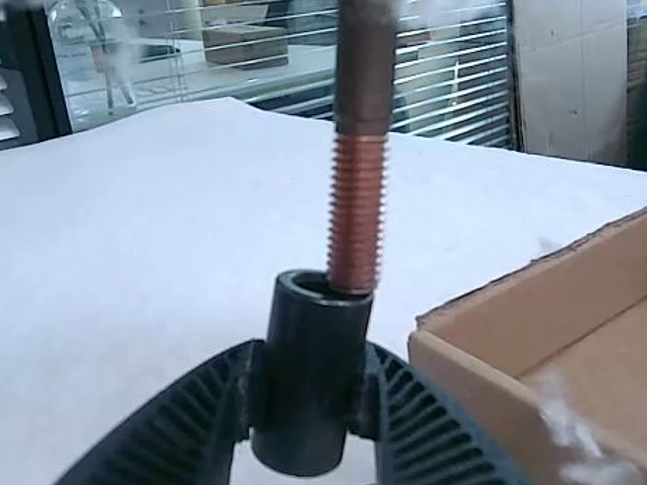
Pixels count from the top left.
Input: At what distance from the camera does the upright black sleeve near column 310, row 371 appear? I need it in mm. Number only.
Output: 112
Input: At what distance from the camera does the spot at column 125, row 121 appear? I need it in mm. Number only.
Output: 678
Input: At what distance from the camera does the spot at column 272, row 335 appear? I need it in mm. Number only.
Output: 115
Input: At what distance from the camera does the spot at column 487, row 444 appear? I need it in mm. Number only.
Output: 93
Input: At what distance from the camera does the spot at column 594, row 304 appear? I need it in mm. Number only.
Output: 242
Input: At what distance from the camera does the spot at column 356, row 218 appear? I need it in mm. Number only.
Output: 110
